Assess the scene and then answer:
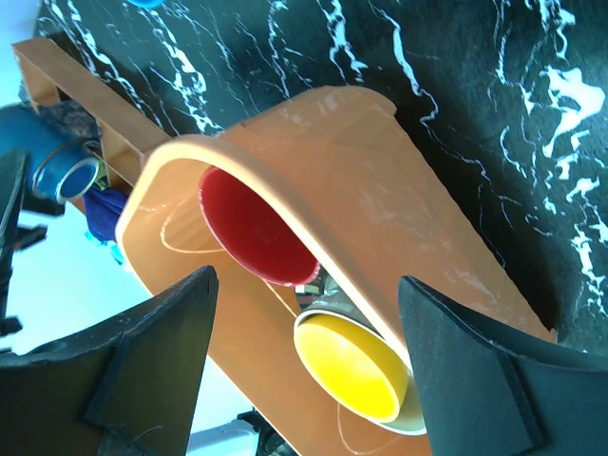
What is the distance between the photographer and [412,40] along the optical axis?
25.9 centimetres

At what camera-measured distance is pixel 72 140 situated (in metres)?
0.35

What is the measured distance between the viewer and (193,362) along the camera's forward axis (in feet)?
0.39

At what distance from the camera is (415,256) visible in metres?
0.22

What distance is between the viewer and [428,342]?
0.360ft

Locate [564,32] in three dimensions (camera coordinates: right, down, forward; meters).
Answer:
(0.147, -0.114, 0.211)

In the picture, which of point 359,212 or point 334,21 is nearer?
point 359,212

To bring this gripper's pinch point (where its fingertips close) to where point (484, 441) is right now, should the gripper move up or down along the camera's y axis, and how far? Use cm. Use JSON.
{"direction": "down", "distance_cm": 2.4}

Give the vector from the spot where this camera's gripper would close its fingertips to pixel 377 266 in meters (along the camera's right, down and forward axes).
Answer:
(0.038, -0.001, 0.045)

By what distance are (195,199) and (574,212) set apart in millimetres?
332

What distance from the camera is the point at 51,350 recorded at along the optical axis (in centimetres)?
7.1

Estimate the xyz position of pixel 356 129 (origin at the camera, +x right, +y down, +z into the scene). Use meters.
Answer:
(0.032, -0.067, 0.243)

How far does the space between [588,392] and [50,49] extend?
687 mm

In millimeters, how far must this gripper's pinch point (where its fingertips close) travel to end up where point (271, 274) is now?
144

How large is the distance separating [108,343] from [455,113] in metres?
0.27

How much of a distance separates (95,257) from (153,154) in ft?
2.44

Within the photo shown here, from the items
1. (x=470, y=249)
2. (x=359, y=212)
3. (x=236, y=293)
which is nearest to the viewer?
(x=359, y=212)

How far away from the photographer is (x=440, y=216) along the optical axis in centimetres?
26.4

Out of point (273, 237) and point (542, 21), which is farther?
point (273, 237)

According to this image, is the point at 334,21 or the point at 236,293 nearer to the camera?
the point at 334,21

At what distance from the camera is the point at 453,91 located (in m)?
0.26

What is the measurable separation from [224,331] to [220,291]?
0.04m

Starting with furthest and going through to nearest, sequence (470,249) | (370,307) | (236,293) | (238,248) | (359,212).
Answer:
(236,293) → (238,248) → (470,249) → (359,212) → (370,307)

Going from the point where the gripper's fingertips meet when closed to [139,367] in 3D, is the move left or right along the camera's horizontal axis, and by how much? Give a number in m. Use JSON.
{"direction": "left", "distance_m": 0.036}

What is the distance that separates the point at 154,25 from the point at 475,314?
17.29 inches

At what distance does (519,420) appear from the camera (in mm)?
63

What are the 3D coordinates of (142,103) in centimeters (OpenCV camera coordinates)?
(-22.1, -17.3, 49.5)
